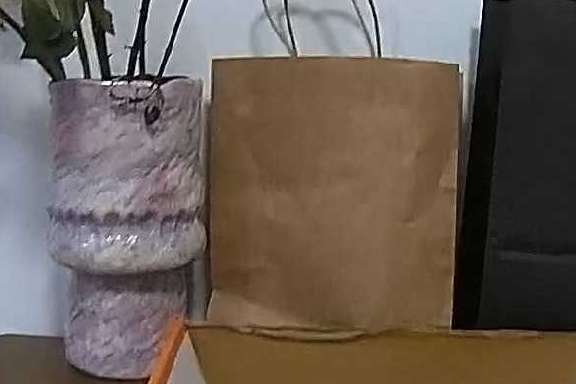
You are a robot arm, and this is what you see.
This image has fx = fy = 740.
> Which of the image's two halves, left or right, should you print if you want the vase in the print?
left
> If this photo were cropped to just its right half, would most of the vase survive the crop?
no
